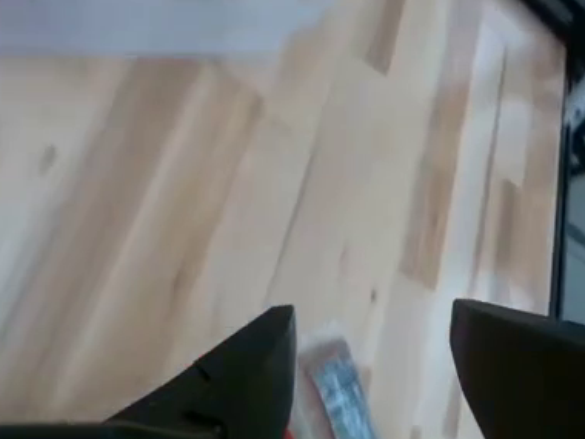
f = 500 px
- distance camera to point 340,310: 338 mm.
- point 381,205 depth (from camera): 380 mm.
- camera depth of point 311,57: 380 mm.
